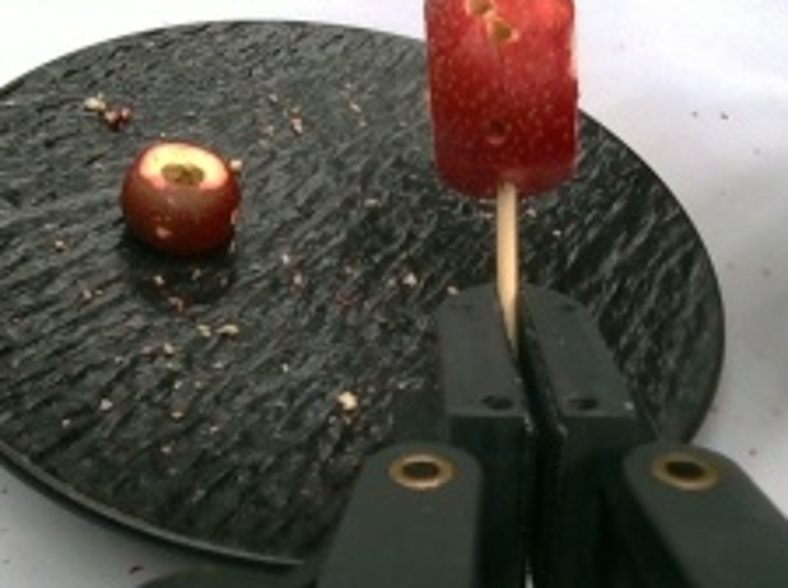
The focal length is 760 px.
(1) Along the camera axes (x right, y down, z forward), how far is the red-skinned fruit chunk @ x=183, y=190 from the camera in each direction? Give signed values in cm.
Solution: [-6.1, -2.9, 18.9]
